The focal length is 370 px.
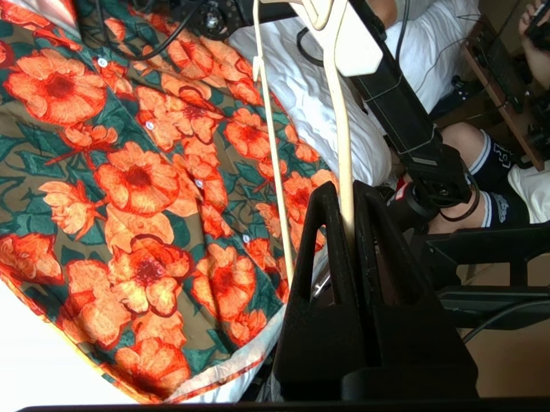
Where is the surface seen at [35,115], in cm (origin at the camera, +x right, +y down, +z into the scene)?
(-28.1, -10.7, 46.6)

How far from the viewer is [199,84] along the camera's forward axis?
0.621 m

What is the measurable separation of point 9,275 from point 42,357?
0.086m

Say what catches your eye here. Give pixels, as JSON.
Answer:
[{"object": "wire", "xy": [342, 143]}]

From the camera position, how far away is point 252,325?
0.523 m

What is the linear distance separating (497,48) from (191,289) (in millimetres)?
1324

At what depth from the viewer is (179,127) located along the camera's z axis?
0.570 meters

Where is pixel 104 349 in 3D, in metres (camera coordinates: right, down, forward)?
(-0.179, 0.152, 0.404)

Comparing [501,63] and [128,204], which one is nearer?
[128,204]

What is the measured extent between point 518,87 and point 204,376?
4.471 feet

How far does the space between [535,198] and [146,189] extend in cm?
135.4

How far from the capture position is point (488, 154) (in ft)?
4.607

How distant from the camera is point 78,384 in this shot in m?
0.383

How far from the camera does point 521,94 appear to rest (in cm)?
121.0

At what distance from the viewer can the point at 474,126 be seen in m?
1.440

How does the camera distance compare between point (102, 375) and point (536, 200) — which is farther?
point (536, 200)

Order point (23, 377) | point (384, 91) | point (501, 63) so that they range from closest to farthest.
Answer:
point (23, 377), point (384, 91), point (501, 63)

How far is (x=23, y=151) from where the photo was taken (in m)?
0.440
